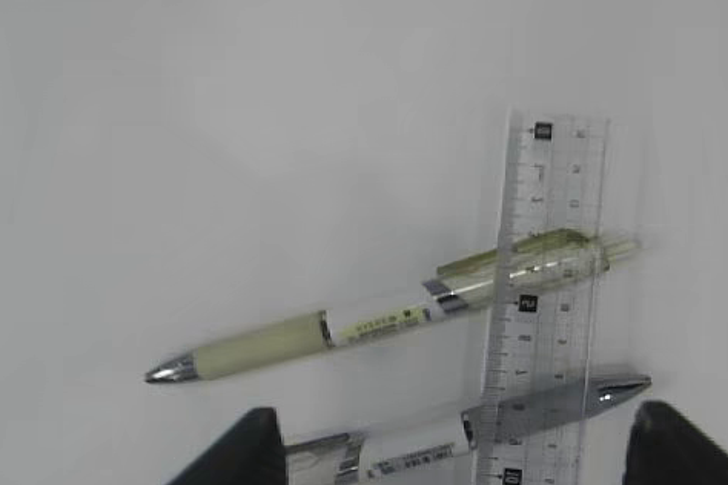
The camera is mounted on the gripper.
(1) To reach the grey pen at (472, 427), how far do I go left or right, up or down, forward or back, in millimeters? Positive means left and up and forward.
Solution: (-7, -61, +82)
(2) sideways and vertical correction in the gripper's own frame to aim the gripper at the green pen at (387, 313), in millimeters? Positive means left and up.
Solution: (+17, -30)
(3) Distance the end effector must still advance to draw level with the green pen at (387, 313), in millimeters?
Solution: 96
